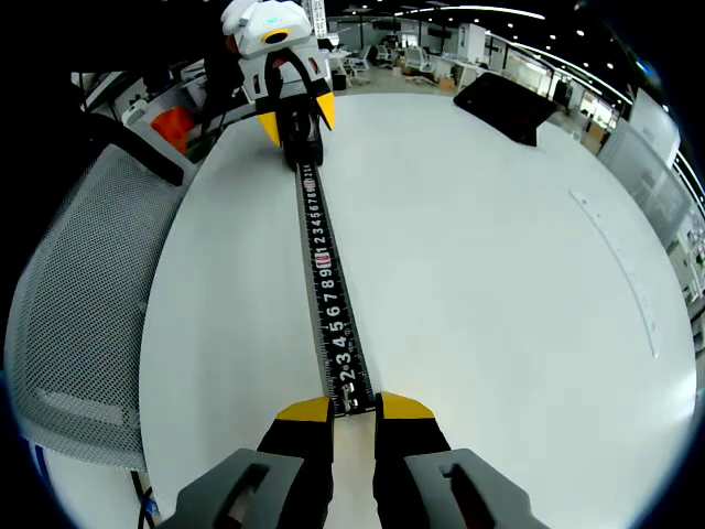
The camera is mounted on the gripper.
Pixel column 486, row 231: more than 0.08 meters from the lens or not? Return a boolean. True
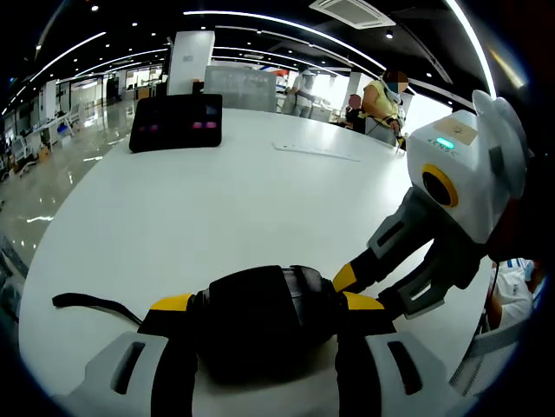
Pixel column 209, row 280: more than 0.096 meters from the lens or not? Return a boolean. True
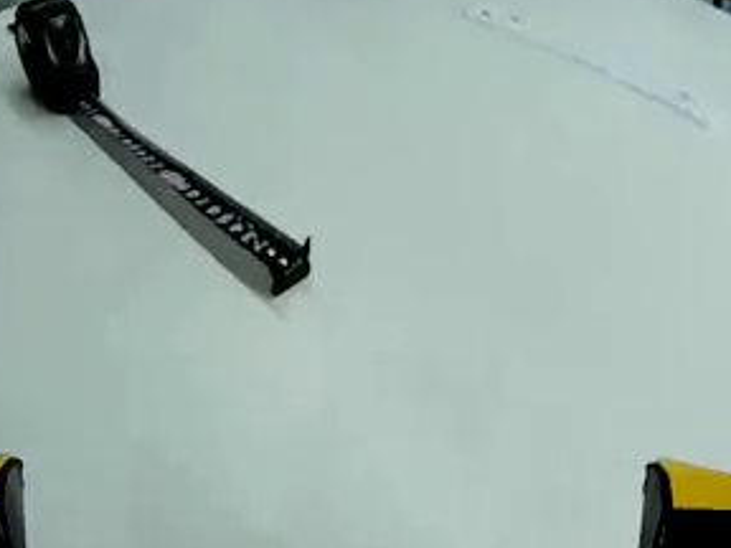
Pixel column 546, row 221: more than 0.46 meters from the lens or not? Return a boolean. False
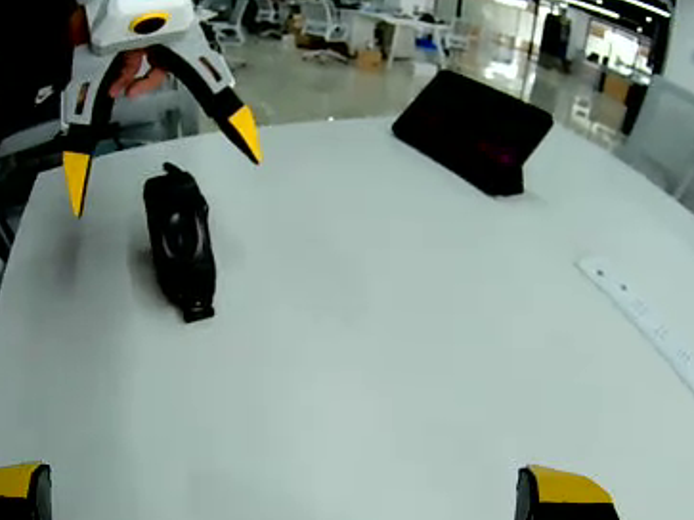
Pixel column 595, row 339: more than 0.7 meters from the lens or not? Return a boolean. False
